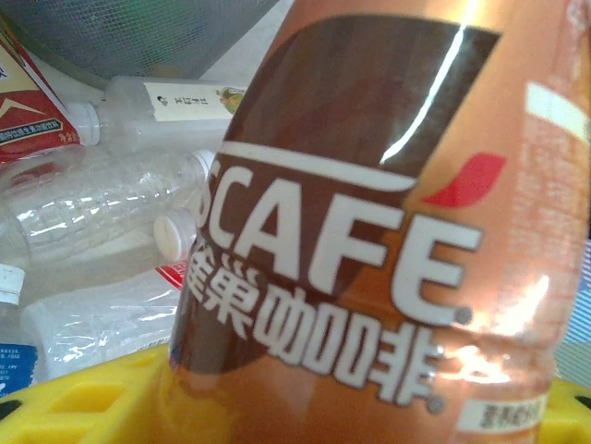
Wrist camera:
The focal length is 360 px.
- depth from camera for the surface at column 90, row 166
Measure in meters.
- 0.246 m
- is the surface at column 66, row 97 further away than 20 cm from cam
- yes
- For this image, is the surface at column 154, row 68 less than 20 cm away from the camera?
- no
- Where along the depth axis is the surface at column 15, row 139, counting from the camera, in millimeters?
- 200 mm
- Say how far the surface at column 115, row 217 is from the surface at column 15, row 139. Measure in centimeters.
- 7.5 cm
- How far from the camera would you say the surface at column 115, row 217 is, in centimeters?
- 25.3 cm
